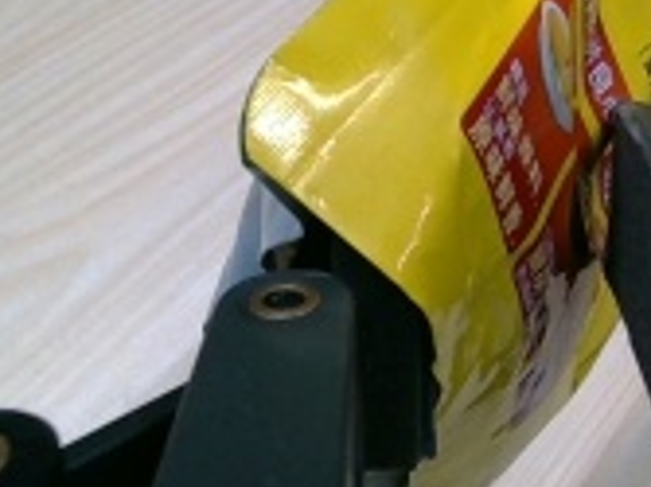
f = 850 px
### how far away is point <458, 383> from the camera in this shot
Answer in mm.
Depth: 97 mm.

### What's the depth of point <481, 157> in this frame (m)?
I'd say 0.092 m.

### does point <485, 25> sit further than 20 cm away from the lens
No

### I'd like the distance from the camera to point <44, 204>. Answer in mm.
Its depth is about 299 mm.

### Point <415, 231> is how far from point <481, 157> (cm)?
The distance is about 1.3 cm.

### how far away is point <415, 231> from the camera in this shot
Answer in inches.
I'd estimate 3.4 in.

